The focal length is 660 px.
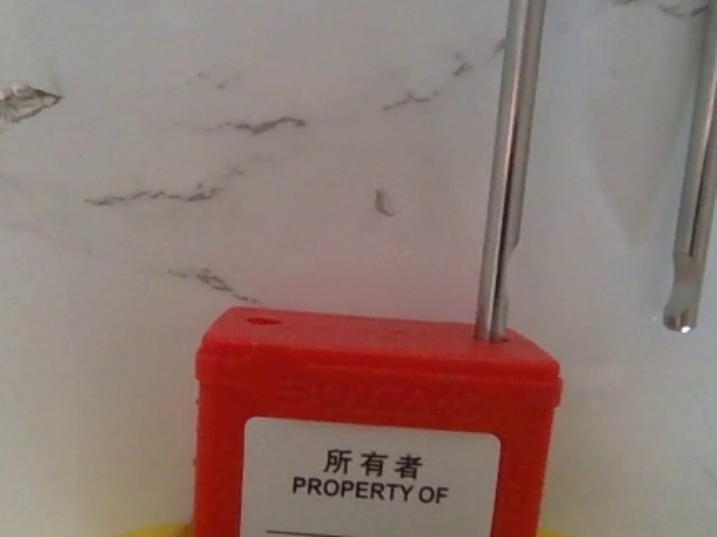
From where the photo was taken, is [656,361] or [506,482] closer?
[506,482]

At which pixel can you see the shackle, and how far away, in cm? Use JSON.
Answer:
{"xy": [514, 115], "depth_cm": 8.4}

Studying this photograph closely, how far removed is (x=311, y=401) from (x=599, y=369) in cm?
4.4

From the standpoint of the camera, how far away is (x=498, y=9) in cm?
8.2

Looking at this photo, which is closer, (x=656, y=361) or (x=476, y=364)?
(x=476, y=364)

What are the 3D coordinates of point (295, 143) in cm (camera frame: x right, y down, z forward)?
(-0.8, -1.6, 8.3)

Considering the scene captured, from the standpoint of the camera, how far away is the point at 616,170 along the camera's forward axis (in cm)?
8.6

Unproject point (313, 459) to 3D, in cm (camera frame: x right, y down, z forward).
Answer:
(-0.5, 2.0, 6.7)

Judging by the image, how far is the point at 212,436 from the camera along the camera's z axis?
0.217 feet

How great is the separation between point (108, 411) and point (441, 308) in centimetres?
4.7

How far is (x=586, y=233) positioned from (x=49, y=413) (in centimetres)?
7.6

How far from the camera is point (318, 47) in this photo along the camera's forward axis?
8.2 cm

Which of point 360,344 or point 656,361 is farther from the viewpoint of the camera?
point 656,361

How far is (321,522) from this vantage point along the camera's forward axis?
0.221 ft

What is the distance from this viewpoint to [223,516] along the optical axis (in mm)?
68

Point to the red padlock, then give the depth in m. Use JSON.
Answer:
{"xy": [371, 448], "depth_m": 0.067}

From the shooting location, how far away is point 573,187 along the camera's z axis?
86 millimetres

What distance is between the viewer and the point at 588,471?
9.1 cm

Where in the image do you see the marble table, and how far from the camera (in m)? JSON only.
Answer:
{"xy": [59, 315], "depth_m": 0.085}
